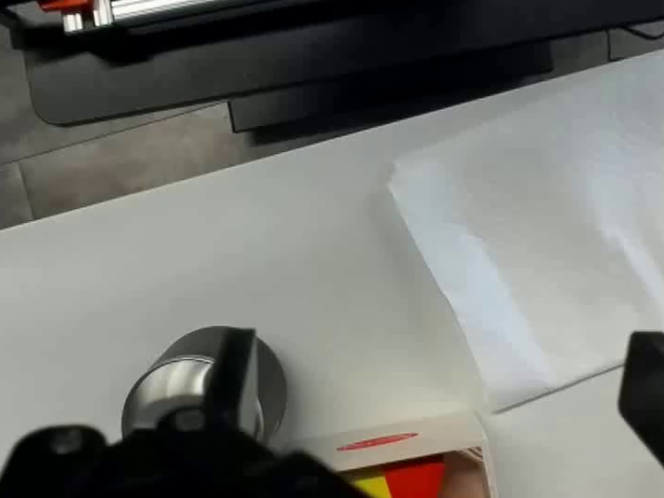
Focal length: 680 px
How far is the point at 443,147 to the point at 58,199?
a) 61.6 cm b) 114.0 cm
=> b) 114.0 cm
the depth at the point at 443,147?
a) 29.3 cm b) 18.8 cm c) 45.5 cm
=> c) 45.5 cm
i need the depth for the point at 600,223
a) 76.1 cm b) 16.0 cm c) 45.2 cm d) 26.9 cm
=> c) 45.2 cm
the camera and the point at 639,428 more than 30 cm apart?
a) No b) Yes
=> a) No
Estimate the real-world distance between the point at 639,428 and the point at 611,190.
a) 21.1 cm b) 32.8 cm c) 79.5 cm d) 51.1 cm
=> b) 32.8 cm
